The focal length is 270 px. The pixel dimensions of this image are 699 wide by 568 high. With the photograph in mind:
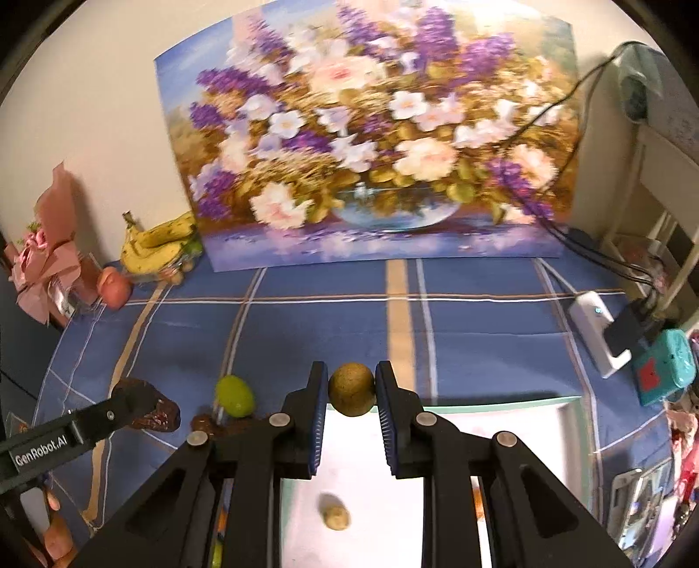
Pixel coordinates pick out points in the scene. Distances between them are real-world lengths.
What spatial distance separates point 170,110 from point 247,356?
363 millimetres

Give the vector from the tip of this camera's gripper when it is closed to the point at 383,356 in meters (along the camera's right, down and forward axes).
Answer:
(0.036, 0.024, 0.148)

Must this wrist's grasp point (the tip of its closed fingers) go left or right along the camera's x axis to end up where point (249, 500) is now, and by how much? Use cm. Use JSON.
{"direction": "left", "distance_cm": 2.3}

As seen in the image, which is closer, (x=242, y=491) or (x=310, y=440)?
(x=242, y=491)

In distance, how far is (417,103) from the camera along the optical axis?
236 mm

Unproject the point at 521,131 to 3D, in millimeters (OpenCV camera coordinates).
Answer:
(215, -208, 230)

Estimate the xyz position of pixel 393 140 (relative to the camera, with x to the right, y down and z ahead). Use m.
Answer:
(0.053, -0.186, 0.270)

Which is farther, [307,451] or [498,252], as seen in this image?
[498,252]

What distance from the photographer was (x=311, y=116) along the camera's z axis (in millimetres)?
258

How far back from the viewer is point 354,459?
0.218 m

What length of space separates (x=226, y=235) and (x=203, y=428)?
27.6 cm

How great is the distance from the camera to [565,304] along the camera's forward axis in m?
0.282

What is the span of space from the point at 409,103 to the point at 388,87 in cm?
3.0

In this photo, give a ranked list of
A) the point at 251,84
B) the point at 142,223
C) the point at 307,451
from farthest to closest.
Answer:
the point at 142,223 → the point at 251,84 → the point at 307,451

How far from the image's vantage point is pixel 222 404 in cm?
24.5

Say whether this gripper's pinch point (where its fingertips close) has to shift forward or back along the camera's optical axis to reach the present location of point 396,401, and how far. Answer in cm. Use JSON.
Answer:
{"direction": "back", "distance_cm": 4.6}

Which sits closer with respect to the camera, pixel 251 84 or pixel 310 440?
pixel 310 440

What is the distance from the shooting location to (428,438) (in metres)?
0.067

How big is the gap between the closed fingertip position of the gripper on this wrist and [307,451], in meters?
0.065

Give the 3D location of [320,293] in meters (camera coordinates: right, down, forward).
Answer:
(-0.036, -0.008, 0.350)

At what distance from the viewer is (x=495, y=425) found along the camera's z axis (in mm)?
214

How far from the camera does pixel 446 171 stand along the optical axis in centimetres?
28.5

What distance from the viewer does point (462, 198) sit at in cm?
30.3

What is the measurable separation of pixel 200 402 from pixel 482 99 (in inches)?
19.38

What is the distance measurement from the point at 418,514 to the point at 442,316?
21.6 cm

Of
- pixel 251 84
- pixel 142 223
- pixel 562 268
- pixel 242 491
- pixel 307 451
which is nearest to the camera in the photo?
pixel 242 491

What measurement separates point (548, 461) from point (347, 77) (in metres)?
0.459
